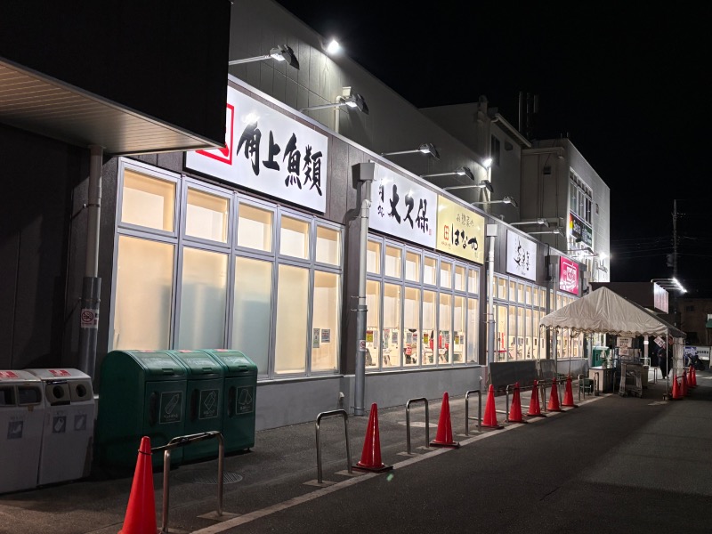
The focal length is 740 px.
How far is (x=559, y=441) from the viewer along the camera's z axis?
12.9 meters

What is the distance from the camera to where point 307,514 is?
7.35 m

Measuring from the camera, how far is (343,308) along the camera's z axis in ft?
53.5

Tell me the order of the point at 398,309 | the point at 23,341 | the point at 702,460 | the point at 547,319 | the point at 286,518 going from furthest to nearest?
the point at 547,319 > the point at 398,309 > the point at 702,460 > the point at 23,341 > the point at 286,518

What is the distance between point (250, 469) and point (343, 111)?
10028 millimetres

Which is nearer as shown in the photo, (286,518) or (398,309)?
(286,518)

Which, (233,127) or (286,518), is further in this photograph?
(233,127)

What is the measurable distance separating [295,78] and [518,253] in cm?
1600

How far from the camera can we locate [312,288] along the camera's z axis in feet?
49.8

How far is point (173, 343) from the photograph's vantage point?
11.5m

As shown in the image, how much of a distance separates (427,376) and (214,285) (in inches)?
359

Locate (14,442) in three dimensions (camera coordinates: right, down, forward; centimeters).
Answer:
(-358, 184, 773)

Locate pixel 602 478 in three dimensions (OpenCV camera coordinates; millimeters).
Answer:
(3231, 2776, 9680)

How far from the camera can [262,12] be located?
14.1 meters

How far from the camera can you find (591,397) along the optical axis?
23.3 meters

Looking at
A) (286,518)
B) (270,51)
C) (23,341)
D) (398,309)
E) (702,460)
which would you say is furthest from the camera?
(398,309)

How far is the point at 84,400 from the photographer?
8680 mm

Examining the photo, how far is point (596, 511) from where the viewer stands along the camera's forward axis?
7.81m

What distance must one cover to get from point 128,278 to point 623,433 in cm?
974

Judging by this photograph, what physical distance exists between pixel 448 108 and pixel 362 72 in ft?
40.1

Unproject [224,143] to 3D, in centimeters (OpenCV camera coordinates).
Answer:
(-179, -168, 1004)

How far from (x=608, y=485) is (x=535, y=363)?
47.1 feet

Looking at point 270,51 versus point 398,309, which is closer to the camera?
point 270,51
